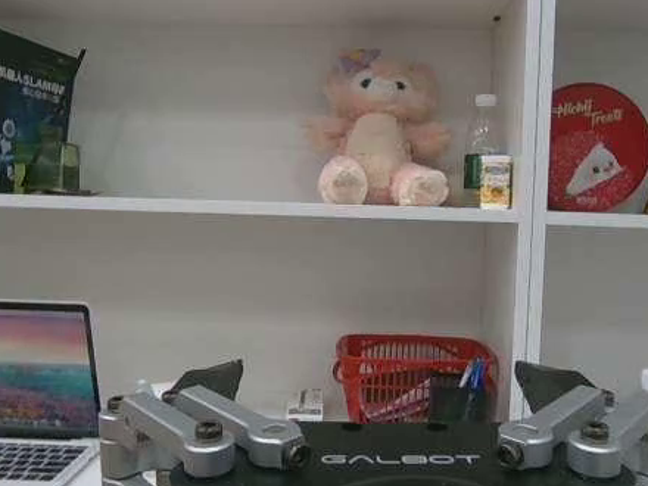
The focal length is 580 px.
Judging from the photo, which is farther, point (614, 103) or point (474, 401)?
point (614, 103)

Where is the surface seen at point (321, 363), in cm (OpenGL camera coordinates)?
(-0.2, -21.7, -105.0)

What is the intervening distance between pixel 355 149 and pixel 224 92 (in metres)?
0.29

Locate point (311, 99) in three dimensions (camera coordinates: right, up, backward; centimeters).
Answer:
(-2.1, 25.5, -102.9)

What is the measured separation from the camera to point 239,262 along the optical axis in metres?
1.05

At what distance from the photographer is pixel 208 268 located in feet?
3.48

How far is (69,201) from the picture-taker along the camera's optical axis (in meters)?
0.83

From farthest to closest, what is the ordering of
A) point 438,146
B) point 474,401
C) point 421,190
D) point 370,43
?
point 370,43 → point 438,146 → point 421,190 → point 474,401

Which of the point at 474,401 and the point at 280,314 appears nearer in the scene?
the point at 474,401

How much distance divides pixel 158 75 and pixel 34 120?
0.22m

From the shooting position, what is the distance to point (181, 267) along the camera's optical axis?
3.489 feet

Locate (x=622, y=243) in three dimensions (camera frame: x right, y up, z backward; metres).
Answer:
(0.533, -0.001, -1.004)

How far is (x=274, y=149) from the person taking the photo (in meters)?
1.04

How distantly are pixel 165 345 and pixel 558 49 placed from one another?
879 millimetres

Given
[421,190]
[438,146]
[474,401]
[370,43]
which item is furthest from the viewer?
[370,43]

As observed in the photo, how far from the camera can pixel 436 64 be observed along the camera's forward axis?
100.3cm

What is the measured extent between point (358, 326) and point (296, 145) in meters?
0.34

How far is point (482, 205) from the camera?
0.82 m

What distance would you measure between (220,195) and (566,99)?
0.61 metres

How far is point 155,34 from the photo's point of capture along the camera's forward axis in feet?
3.42

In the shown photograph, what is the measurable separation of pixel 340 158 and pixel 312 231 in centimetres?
19.7

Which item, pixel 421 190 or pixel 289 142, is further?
pixel 289 142

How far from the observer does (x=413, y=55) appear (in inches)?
39.60
